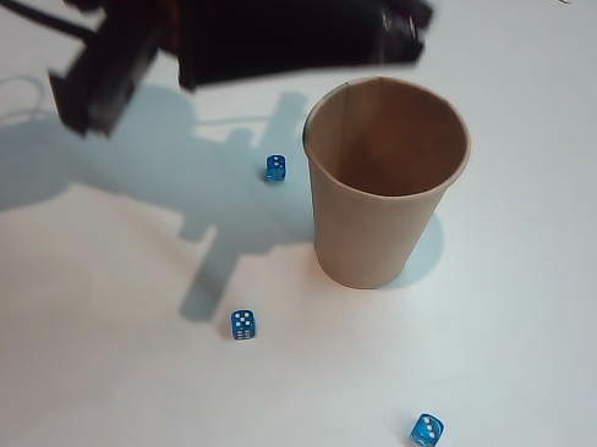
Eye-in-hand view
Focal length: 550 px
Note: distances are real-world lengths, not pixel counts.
Report the point-to-point distance between the spot at pixel 471,42 and the spot at pixel 49,246. A rough figure will do.
distance from the spot at pixel 471,42 to the spot at pixel 49,246 is roughly 34 cm
Report the point-to-point distance between the spot at pixel 301,288 and the spot at pixel 222,117. A rough figure will do.
distance from the spot at pixel 301,288 to the spot at pixel 222,117 is roughly 15 cm
Report the point-to-point distance between the spot at pixel 114,192 and the spot at pixel 77,435. A rough figure will do.
distance from the spot at pixel 114,192 to the spot at pixel 77,435 is roughly 15 cm
